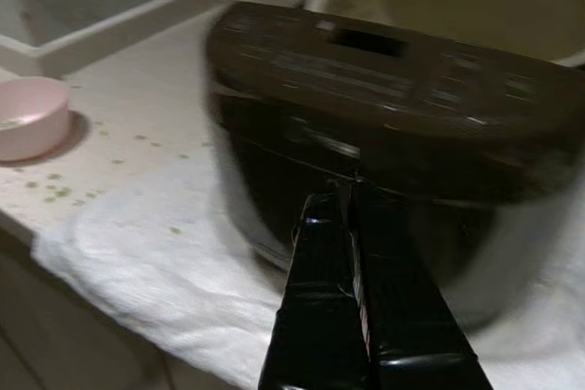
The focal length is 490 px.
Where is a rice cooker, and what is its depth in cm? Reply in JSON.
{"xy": [430, 87], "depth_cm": 23.8}
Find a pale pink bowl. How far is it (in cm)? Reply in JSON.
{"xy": [18, 136], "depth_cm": 49.7}
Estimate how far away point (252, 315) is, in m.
0.364
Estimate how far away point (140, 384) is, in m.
0.682
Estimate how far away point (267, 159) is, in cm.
28.0
